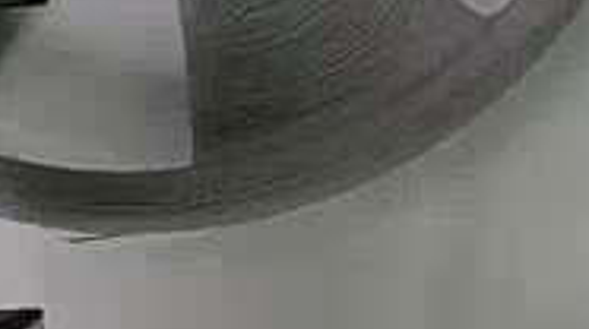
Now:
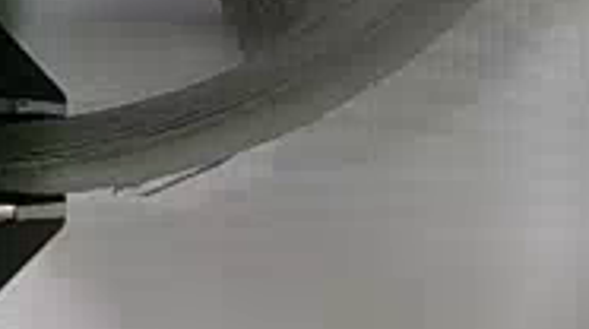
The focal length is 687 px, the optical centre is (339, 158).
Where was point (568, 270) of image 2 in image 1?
[427, 323]
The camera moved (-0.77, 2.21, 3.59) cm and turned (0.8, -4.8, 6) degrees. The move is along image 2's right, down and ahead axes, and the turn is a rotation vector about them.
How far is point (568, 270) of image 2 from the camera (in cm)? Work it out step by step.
Same point in image 1: (427, 323)
Lens distortion: small
Corrected for the turn = (427, 323) rotated by (-0.8, 4.8, -6) degrees = (504, 322)
Shift in x = 504 − 568 = -64 px
Pixels from centre = 504 − 339 = 165 px
Depth = (focal length × move right − pixels from centre × move ahead) / shift = (687 × (-0.77) − 165 × 3.59) / (-64) = (-528.99 − 592.35) / (-64) = -1121.34 / (-64) = 17.5 cm
